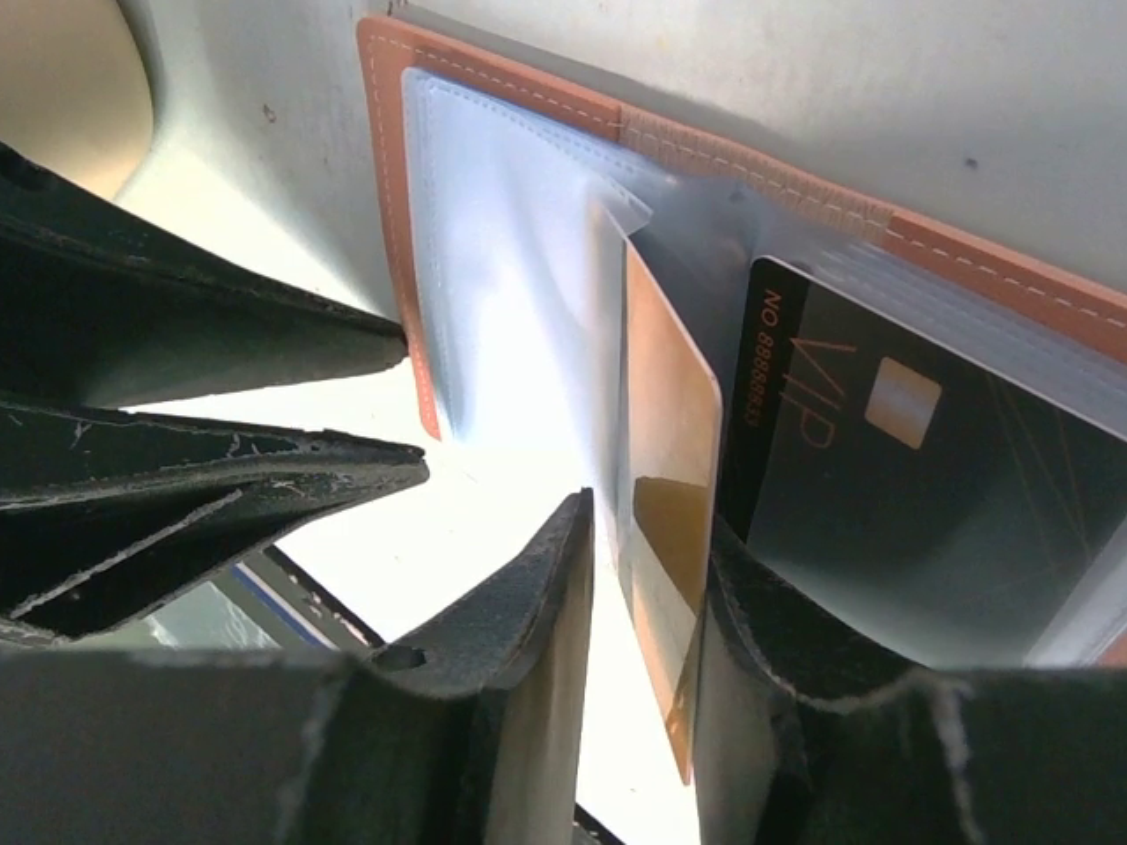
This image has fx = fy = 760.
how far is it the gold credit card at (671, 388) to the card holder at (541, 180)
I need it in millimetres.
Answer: 45 mm
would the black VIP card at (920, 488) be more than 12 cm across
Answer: no
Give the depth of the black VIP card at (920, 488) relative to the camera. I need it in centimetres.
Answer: 10.8 cm
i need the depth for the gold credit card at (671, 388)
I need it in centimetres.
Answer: 12.2 cm
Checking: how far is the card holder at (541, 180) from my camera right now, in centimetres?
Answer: 13.3 cm
